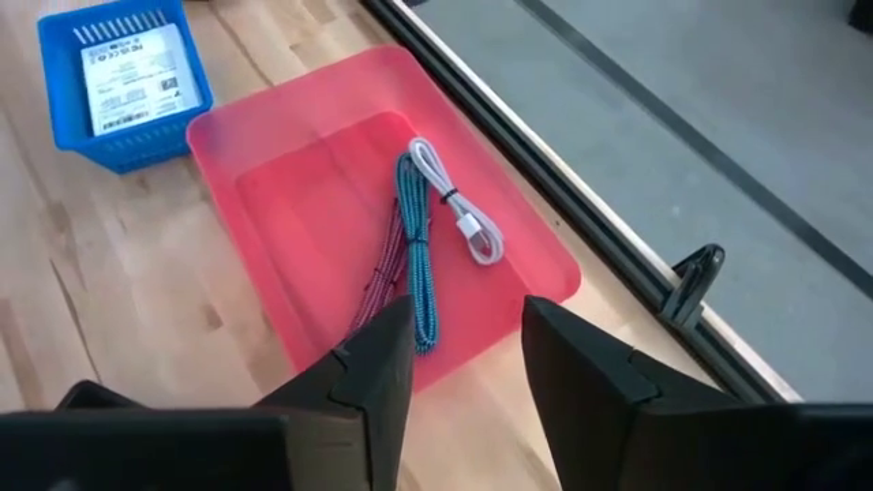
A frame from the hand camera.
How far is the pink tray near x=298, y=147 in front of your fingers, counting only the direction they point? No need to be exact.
Around 31 cm to go.
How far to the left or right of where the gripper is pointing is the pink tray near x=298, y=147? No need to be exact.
That's 13 cm left.
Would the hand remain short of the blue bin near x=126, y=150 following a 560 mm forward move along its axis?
no
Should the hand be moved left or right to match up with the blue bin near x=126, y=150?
Left, as far as I can tell.
